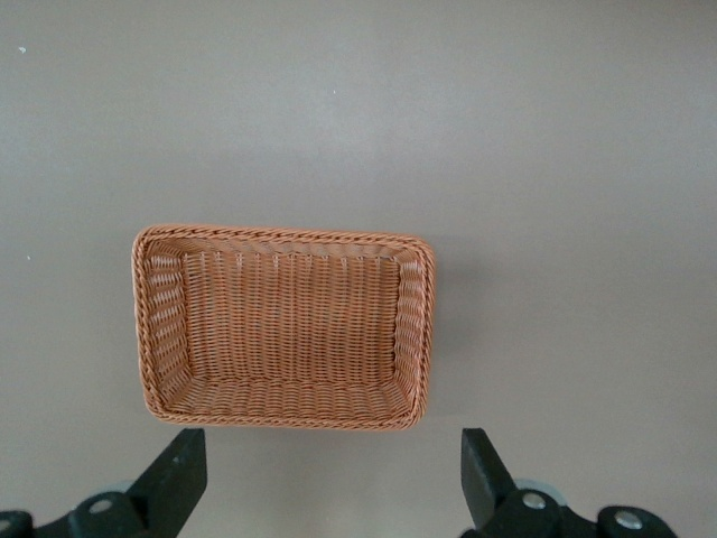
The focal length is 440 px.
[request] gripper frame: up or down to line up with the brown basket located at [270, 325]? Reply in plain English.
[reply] In the tool frame, pointing straight at the brown basket located at [270, 325] requires the gripper to move down.
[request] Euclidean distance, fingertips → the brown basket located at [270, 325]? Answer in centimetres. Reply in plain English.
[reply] The Euclidean distance from the gripper fingertips to the brown basket located at [270, 325] is 41.3 centimetres.
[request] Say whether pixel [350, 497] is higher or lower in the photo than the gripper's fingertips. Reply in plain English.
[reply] In the photo, pixel [350, 497] appears lower than the gripper's fingertips.
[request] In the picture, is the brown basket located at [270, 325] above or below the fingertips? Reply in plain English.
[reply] In the picture, the brown basket located at [270, 325] is above the fingertips.
